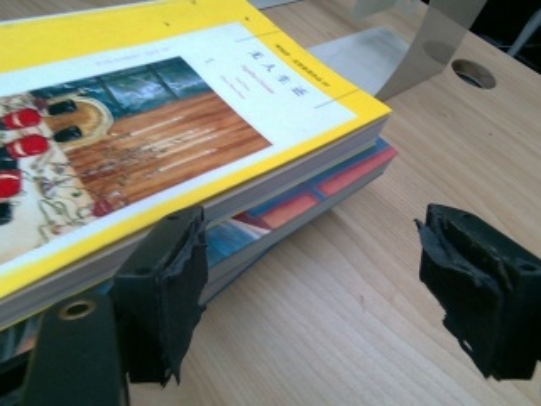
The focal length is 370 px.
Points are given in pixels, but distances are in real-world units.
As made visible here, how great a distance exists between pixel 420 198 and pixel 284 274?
118 millimetres

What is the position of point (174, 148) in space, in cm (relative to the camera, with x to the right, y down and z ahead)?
(-3.8, -2.2, 14.9)

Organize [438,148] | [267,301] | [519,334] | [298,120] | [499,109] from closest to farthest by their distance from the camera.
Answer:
[519,334] < [298,120] < [267,301] < [438,148] < [499,109]

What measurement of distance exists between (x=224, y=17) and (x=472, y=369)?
23.9cm

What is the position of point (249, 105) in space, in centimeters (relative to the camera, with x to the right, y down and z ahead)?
(-1.0, -4.5, 17.2)

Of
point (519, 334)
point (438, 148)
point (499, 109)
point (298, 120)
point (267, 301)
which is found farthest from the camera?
point (499, 109)

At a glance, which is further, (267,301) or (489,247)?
(267,301)

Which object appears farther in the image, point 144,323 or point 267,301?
point 267,301

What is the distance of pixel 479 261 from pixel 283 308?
127mm

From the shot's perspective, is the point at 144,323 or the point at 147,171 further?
the point at 147,171

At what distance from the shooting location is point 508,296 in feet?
0.219

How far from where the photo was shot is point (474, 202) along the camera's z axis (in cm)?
26.1

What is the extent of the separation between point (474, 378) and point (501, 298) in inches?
6.00

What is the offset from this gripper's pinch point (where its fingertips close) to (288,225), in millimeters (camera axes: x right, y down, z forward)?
(-5, 3, 50)

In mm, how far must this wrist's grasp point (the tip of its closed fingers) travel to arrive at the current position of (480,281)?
51

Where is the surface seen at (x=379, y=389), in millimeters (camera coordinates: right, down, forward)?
(53, 90, 175)

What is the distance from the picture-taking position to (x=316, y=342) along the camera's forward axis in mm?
182

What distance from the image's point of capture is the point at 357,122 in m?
0.170

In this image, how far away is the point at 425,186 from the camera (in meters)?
0.261

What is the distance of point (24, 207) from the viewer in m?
0.124

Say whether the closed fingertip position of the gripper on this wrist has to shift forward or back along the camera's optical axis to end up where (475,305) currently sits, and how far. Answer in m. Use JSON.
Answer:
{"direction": "back", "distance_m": 0.038}

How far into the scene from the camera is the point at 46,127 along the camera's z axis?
147mm

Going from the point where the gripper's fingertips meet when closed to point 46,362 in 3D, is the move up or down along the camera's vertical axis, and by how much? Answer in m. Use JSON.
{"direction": "down", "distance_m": 0.017}

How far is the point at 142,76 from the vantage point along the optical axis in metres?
0.175

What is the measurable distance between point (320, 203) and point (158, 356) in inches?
4.40

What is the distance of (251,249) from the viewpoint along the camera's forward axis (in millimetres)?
152

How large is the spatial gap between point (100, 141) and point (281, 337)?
12.1cm
